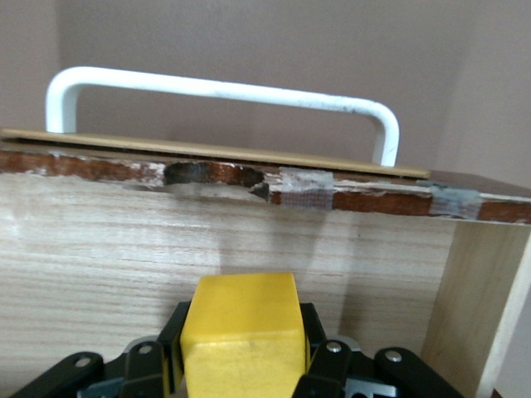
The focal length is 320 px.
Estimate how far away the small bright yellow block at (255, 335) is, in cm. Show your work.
Actual span: about 5.0 cm
Edge pixels: (180, 338), (305, 334)
Apparent span = sqrt((305 - 180)^2 + (338 - 334)^2) = 125 px
Depth = focal length * actual span / apparent span = 320 * 5.0 / 125 = 12.8 cm
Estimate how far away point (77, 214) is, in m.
0.185
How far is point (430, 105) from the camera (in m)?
0.301
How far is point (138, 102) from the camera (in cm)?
28.2
